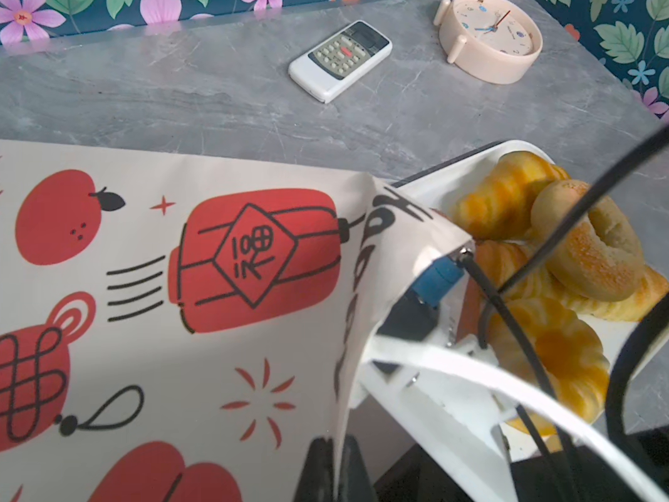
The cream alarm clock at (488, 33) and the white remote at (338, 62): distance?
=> around 21.0 cm
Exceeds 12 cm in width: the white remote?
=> no
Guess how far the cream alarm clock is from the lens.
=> around 51.7 cm
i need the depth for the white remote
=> around 44.3 cm
